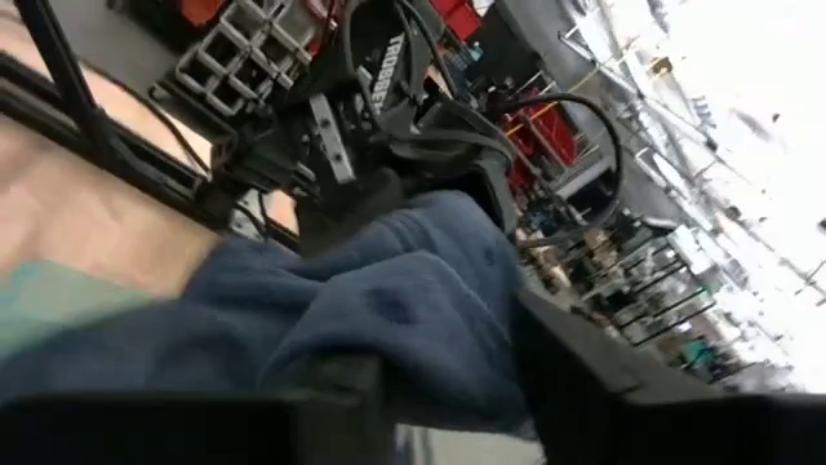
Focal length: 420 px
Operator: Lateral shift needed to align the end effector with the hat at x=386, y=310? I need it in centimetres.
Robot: left 1.6
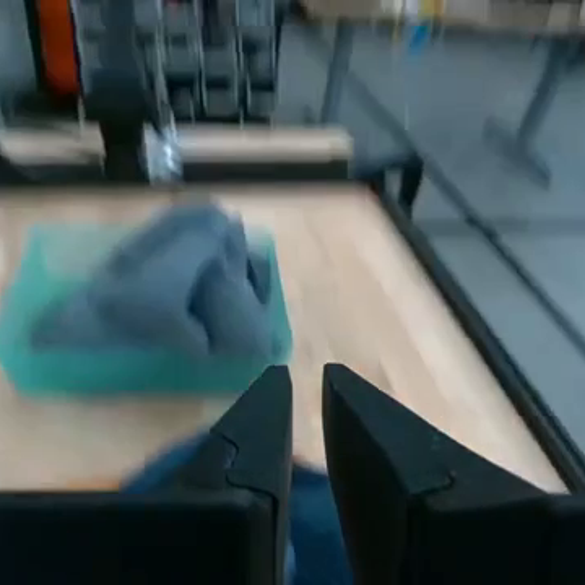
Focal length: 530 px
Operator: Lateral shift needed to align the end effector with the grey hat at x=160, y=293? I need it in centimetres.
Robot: left 8.3
